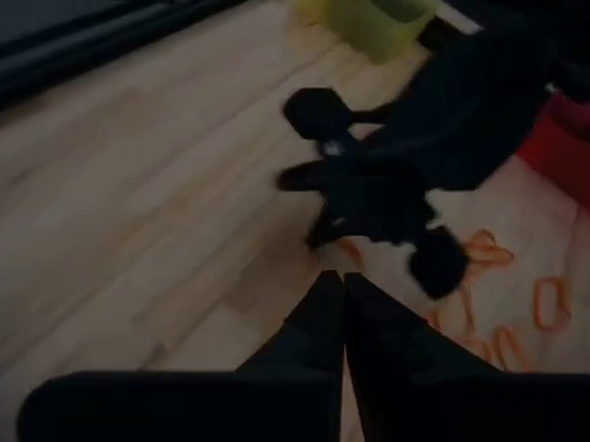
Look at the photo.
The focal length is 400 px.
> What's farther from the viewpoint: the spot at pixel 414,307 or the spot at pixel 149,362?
the spot at pixel 414,307
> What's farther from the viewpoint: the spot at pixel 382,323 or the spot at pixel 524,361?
the spot at pixel 524,361
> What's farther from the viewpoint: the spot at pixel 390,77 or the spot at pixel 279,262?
the spot at pixel 390,77
